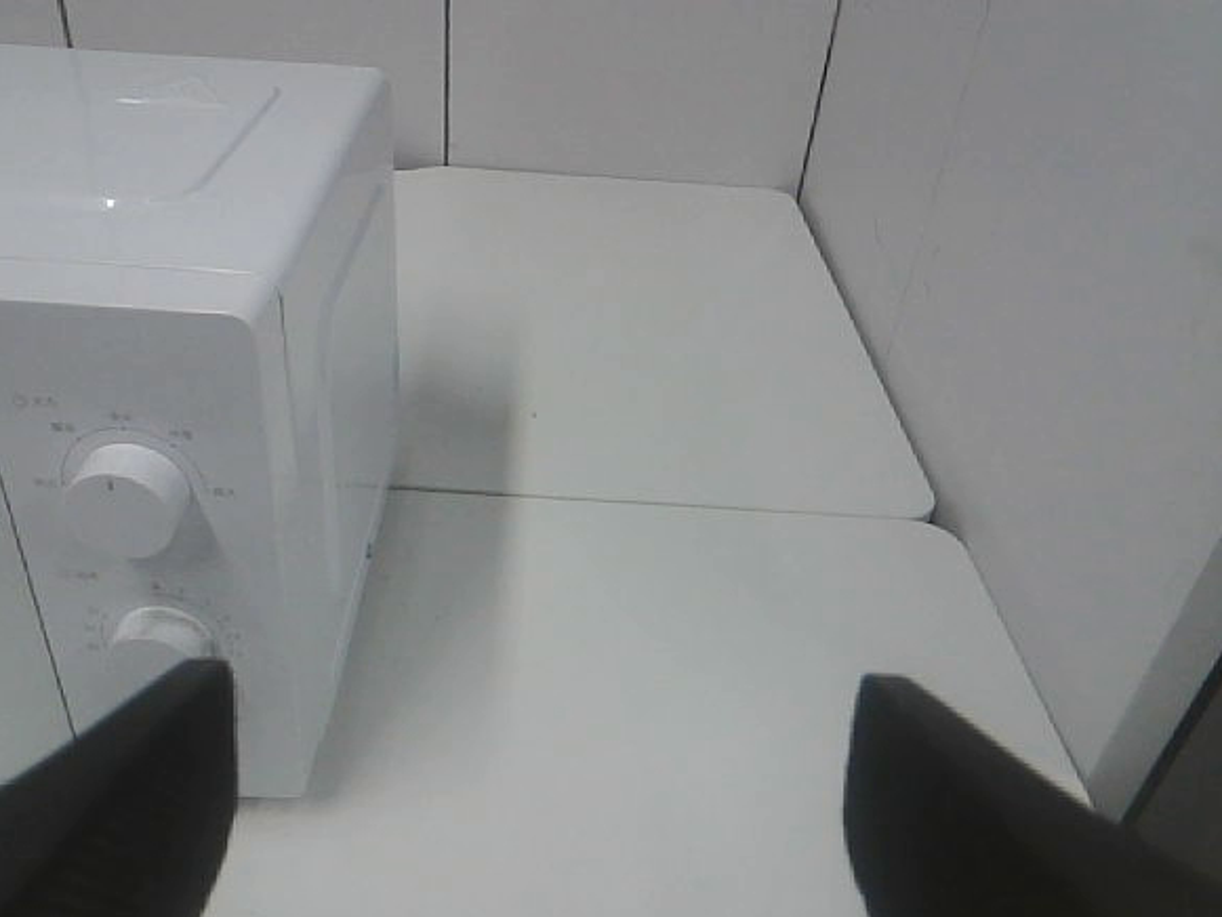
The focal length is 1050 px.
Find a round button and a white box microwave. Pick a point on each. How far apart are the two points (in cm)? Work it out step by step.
Round button: at (129, 495), depth ~ 33.6 cm
White box microwave: at (139, 358), depth ~ 32.5 cm
Gap across the image ~ 4.3 cm
Depth gap = 33.6 - 32.5 = 1.1 cm
Straight-line distance = sqrt(gap across the image**2 + depth gap**2) = sqrt(4.3**2 + 1.1**2) = 4.4 cm
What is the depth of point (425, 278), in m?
0.889
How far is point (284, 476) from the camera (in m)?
0.367
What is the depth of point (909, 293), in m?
0.759
